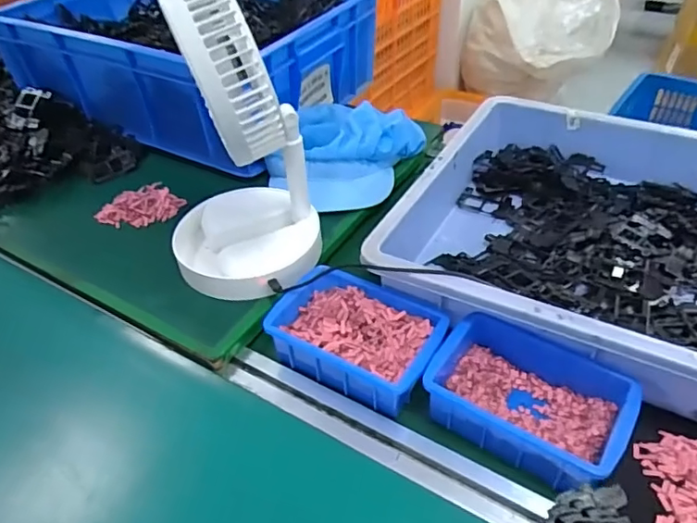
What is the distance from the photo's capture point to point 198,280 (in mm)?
549

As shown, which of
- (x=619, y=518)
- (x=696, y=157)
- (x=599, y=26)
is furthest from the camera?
(x=599, y=26)

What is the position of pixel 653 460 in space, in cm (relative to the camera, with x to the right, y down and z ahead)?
(23.2, 15.1, 41.8)

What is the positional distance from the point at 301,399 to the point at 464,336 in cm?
15.6

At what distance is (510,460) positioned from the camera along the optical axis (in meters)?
0.427

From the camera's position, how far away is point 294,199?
58.2 cm

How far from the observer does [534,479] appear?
0.423 metres

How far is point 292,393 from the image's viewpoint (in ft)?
1.623

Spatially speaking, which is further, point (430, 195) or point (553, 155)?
point (553, 155)

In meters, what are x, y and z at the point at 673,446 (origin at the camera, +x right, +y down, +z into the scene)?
(0.250, 0.143, 0.425)

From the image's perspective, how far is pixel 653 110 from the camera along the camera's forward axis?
1.619 meters

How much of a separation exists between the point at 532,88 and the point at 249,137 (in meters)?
1.198

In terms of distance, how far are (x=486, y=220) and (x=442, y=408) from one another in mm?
274

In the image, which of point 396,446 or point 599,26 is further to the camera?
point 599,26

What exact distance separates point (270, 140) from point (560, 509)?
1.113ft

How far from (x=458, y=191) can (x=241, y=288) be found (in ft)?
0.947

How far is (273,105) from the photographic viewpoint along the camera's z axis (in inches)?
16.74

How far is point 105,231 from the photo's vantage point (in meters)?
0.631

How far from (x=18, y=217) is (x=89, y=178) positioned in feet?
0.313

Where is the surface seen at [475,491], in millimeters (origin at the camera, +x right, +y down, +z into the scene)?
(98, 179, 424)

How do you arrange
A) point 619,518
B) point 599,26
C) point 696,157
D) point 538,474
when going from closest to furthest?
point 619,518
point 538,474
point 696,157
point 599,26

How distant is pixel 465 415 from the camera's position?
0.432 metres

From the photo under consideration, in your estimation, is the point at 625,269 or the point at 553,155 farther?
the point at 553,155
